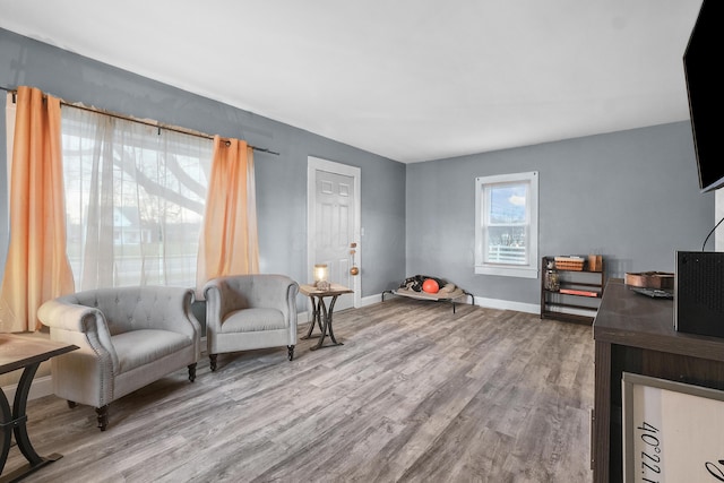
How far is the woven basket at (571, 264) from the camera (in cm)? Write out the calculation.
Edges: (554, 262), (584, 263)
Actual size: about 41.0 cm
Size in the image = sqrt((584 - 554)^2 + (263 - 262)^2) = 30 px
Focal length: about 320 px
Depth = focal length * actual size / size in the image = 320 * 41.0 / 30 = 437.3 cm
